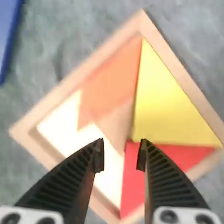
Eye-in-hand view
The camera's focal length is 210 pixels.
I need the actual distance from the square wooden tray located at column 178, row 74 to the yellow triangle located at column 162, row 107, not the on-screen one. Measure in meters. 0.024 meters or so.
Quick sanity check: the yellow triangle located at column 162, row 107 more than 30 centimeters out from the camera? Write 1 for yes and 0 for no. 0
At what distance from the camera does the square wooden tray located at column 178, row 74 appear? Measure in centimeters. The depth is 13.9 centimeters.
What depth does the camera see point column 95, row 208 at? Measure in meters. 0.168 meters from the camera.
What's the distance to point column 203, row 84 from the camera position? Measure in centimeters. Maybe 14.9 centimeters.
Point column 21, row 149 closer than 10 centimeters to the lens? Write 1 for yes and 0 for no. 0
